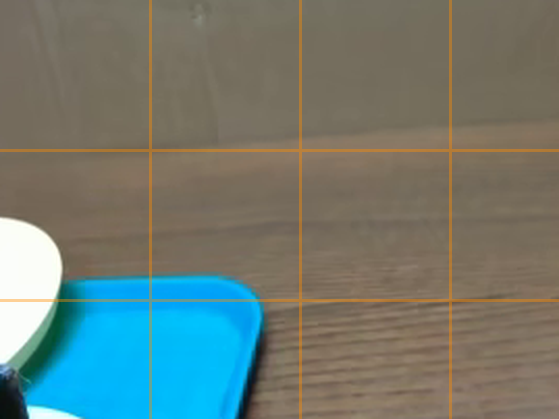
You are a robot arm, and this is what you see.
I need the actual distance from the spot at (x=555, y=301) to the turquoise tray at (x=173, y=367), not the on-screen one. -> 0.218 m.
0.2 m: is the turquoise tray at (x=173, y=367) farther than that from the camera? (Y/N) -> Y.
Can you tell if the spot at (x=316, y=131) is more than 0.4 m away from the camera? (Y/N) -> Y.
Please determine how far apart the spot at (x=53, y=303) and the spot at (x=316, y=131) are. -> 0.318 m.
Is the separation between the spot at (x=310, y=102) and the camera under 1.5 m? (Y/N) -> Y.
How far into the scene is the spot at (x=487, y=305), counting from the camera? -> 0.387 m.
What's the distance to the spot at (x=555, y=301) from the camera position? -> 0.379 m.
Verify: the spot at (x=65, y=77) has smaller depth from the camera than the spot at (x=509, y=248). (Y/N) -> N.
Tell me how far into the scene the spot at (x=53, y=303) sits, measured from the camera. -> 0.395 m.
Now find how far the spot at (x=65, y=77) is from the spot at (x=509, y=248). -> 0.441 m.
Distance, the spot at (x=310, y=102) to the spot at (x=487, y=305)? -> 0.298 m.
